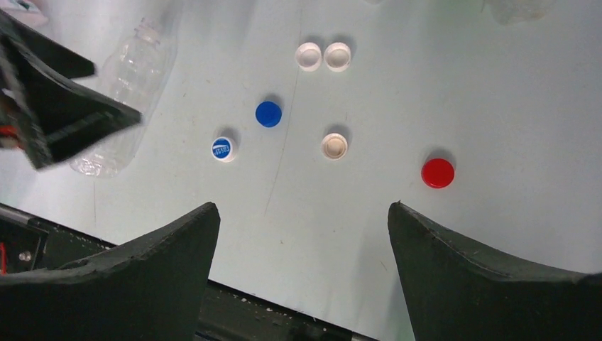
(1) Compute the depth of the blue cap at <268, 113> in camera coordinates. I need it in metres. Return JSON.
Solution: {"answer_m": 0.366}
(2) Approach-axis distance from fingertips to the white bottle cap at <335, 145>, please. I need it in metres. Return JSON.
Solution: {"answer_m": 0.165}
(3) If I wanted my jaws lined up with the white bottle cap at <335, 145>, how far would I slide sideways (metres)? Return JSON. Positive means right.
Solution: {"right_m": 0.037}
